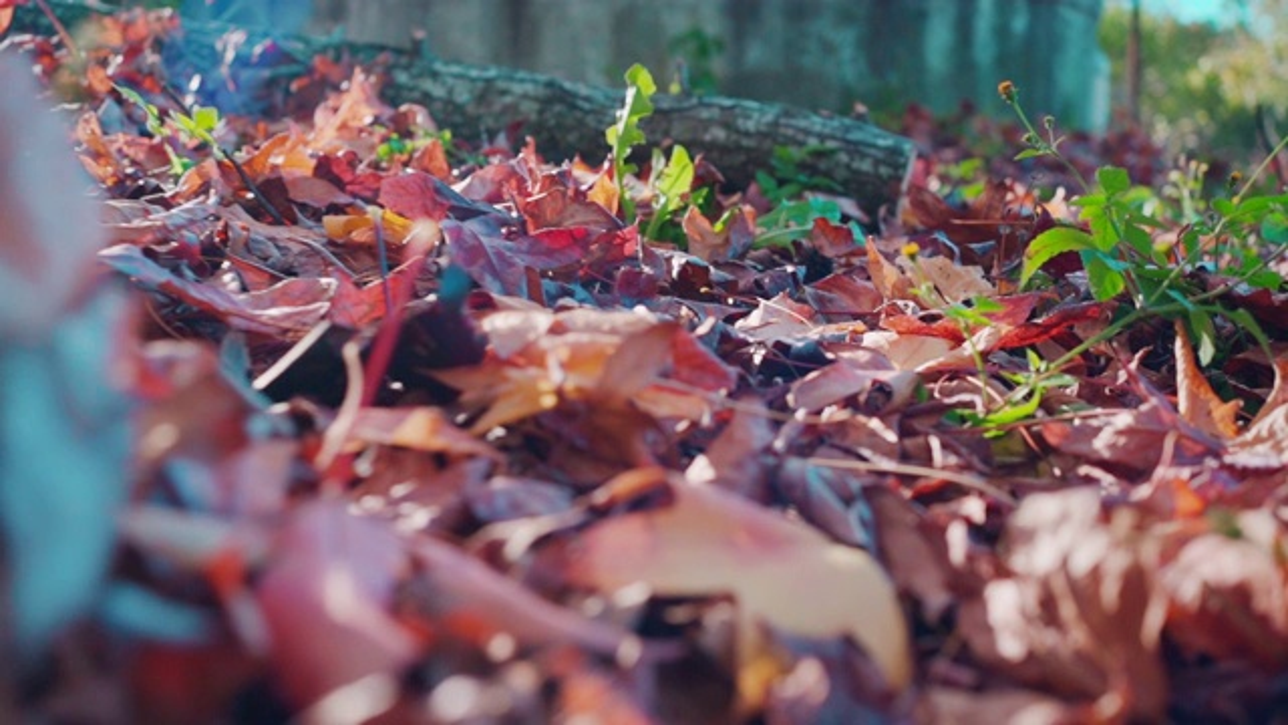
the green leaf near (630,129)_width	0.1 feet
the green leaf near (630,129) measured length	0.4 feet
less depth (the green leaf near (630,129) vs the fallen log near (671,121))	the green leaf
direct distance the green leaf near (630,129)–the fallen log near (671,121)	1.9 feet
